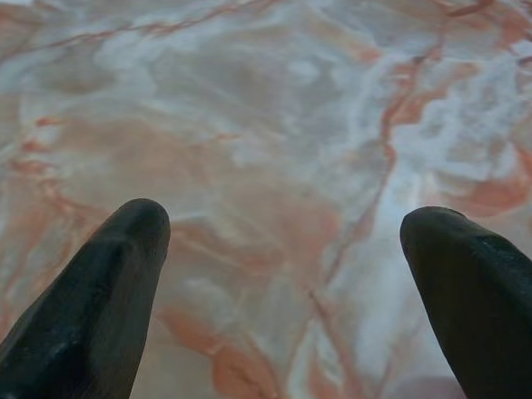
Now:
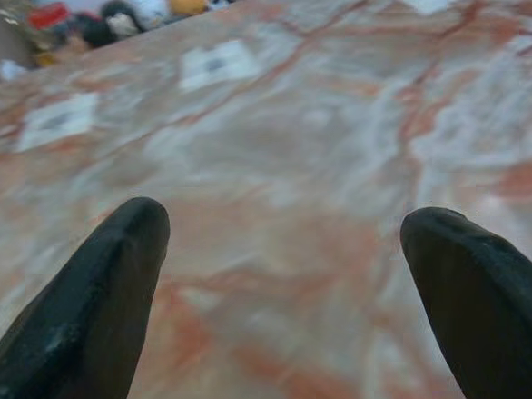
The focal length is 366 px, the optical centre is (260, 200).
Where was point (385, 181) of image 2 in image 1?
[358, 165]
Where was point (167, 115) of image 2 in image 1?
[134, 15]
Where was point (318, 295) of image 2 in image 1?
[264, 273]
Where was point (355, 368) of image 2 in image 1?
[285, 355]
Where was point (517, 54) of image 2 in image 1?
[518, 61]
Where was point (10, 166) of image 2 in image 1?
out of view
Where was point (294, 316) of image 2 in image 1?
[235, 290]
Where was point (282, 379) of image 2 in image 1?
[211, 353]
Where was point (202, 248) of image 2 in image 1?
[150, 191]
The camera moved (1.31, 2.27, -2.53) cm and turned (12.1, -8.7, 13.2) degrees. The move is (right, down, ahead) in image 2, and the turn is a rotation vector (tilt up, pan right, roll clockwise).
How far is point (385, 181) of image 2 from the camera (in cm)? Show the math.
Match in image 1: (358, 165)
Lens distortion: small
Without the rotation = (358, 165) rotated by (-12.1, 8.7, -13.2) degrees = (417, 213)
Shift in x = 417 - 385 = 32 px
Pixels from centre = 417 - 260 = 157 px
Depth = (focal length * move right - pixels from centre * move ahead) / shift = (366 * 1.31 - 157 * (-2.53)) / 32 = (479.46 - (-397.21)) / 32 = 876.67 / 32 = 27.4 cm
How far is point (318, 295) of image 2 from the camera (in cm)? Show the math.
Match in image 1: (264, 273)
Lens distortion: small
Without the rotation = (264, 273) rotated by (-12.1, 8.7, -13.2) degrees = (350, 350)
Shift in y = 350 - 295 = 55 px
Pixels from centre = 350 - 200 = 150 px
Depth = (focal length * move down - pixels from centre * move ahead) / shift = (366 * 2.27 - 150 * (-2.53)) / 55 = (830.82 - (-379.5)) / 55 = 1210.32 / 55 = 22.0 cm
